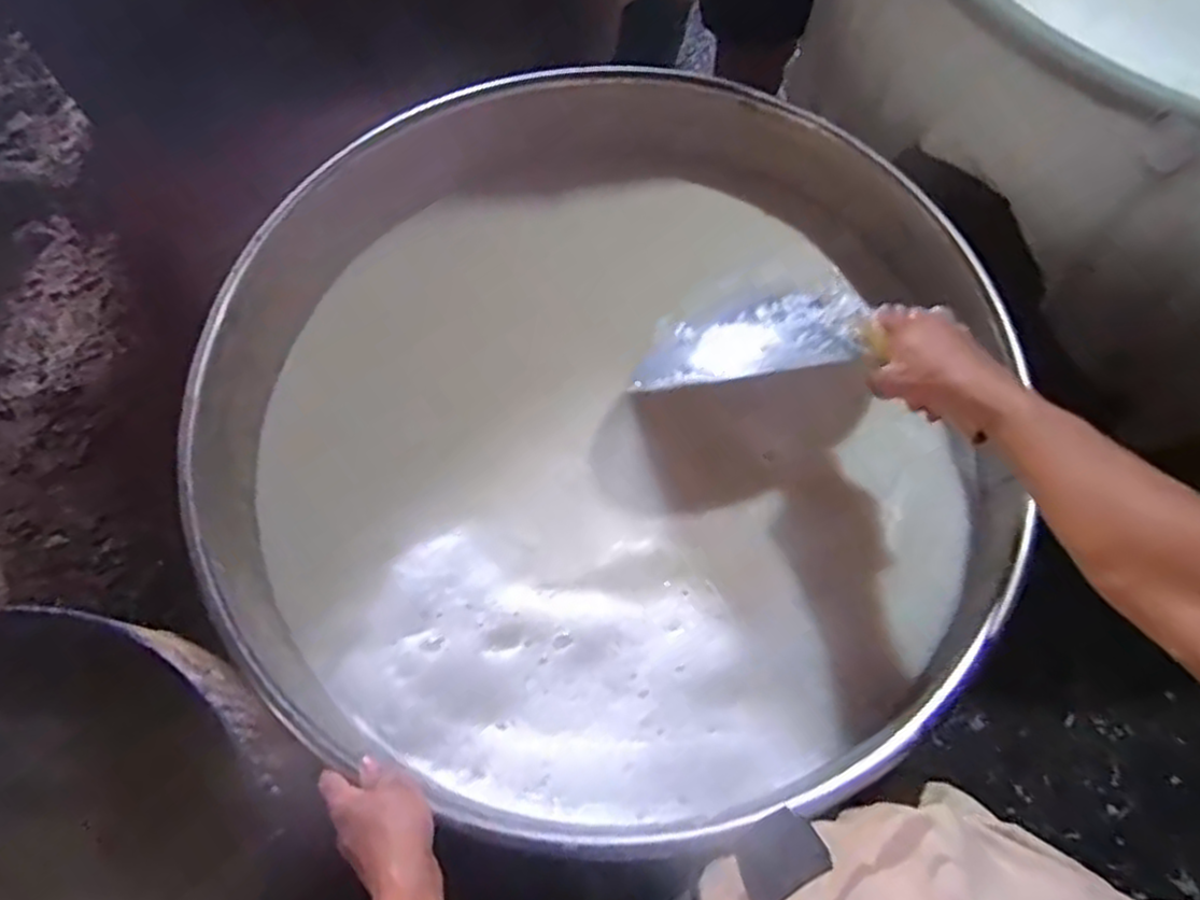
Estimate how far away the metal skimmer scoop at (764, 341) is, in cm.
72.2
